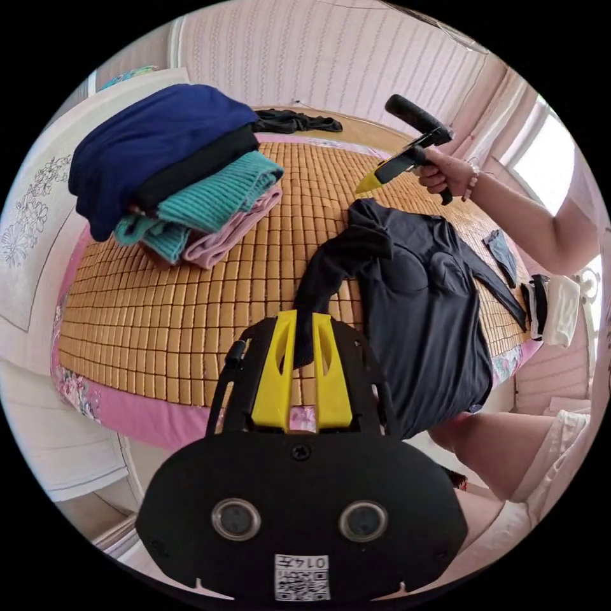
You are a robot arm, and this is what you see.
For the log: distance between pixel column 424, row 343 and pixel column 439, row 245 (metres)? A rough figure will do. Around 0.31 meters.
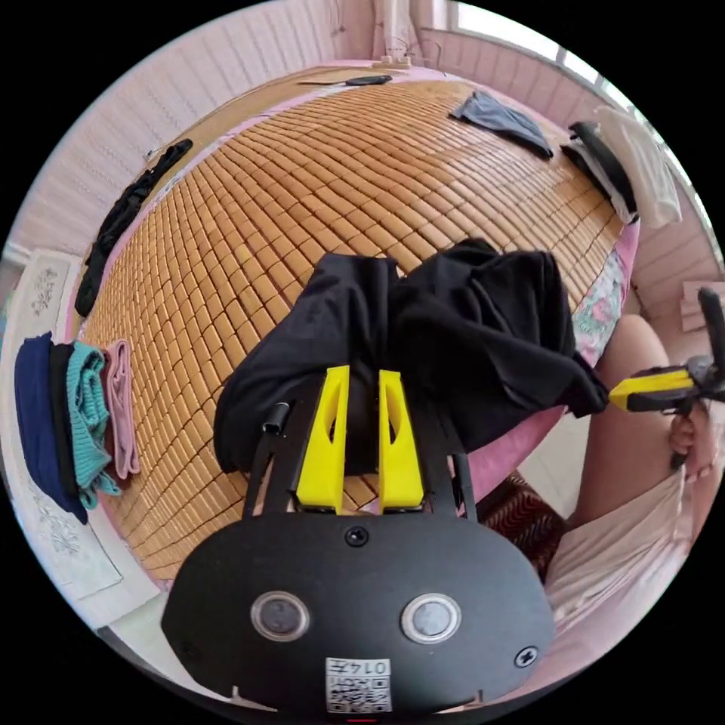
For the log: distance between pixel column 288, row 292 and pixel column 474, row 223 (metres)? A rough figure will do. Around 0.26 meters.
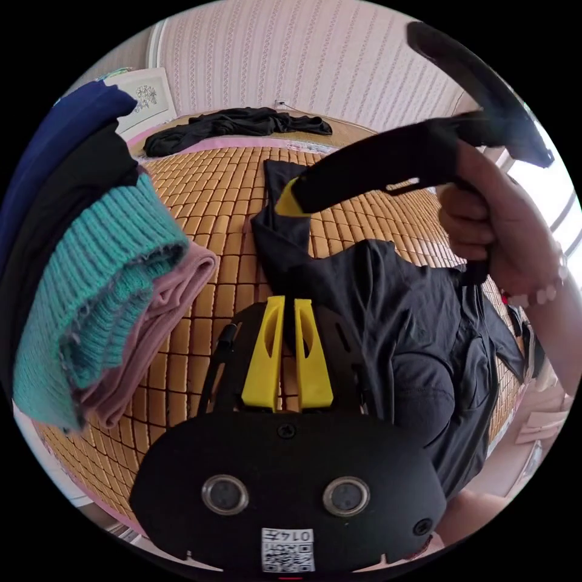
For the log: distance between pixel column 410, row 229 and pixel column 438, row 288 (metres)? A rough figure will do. Around 0.13 meters.
